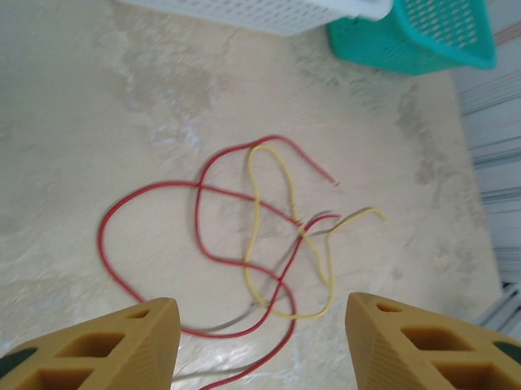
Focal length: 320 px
Should you shift left or right to be lined up with the teal basket at 400,42?

right

To aim at the white basket at 275,16, where should the TCP go, across and up or down, in centimetres?

right: 1; up: 9

Tell me the along-axis distance from the gripper's tips to the white basket at 275,16. (in centimetres) Leave out the unit.

25

Along the approach axis only, how far from the fingertips to the teal basket at 400,42, in centimetres? Leave out the unit.

30

how far up or down should you move the gripper, in its own frame, to line up on the teal basket at 400,42, in centimetres?

up: 7

